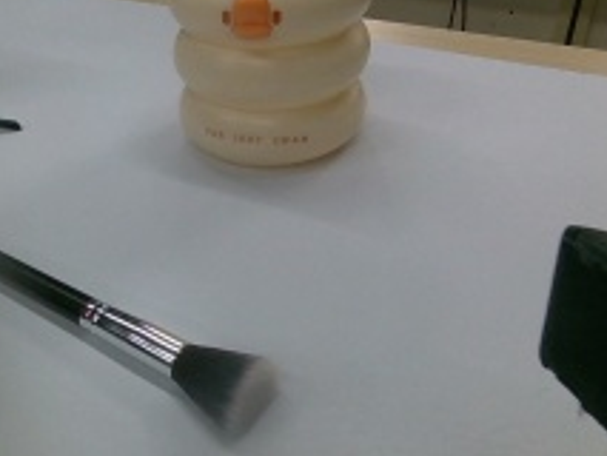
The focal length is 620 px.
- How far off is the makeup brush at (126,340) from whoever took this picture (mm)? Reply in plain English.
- The depth of the makeup brush at (126,340) is 214 mm.
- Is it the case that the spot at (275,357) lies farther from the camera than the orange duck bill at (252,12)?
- nope
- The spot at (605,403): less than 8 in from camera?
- yep
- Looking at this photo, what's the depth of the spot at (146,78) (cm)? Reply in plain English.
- From where the picture was taken, the spot at (146,78) is about 42.2 cm away.
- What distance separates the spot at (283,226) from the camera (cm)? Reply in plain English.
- The camera sees the spot at (283,226) at a depth of 28.5 cm.
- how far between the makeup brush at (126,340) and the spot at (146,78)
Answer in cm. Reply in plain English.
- The direct distance between the makeup brush at (126,340) and the spot at (146,78) works out to 25.9 cm.
